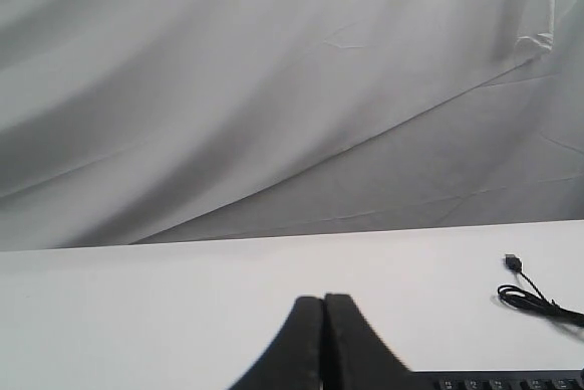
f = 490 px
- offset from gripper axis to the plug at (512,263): 16.1 cm to the right, 11.1 cm down.
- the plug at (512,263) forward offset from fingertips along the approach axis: 27.9 cm.
